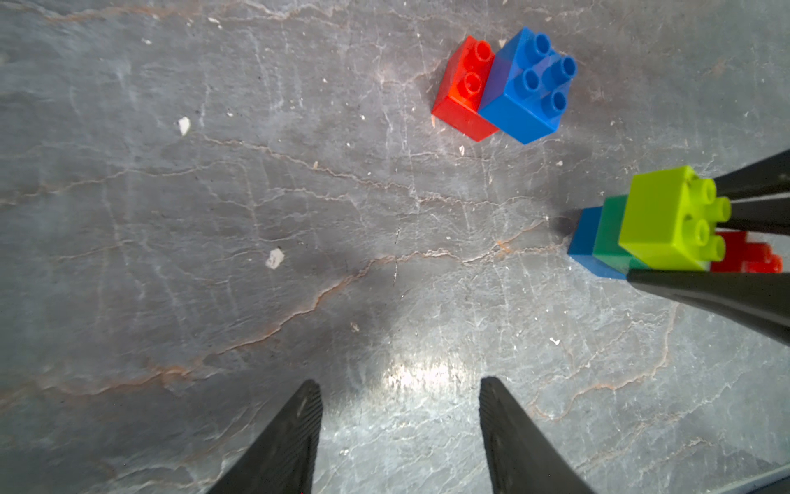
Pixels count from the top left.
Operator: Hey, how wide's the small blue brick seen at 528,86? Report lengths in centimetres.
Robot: About 3.5 centimetres
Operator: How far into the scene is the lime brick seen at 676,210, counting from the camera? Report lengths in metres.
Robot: About 0.114 metres
